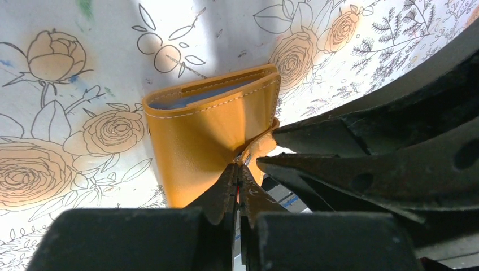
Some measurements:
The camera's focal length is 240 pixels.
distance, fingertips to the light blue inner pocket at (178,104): 0.055 m
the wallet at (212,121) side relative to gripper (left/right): left
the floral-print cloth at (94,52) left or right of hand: left
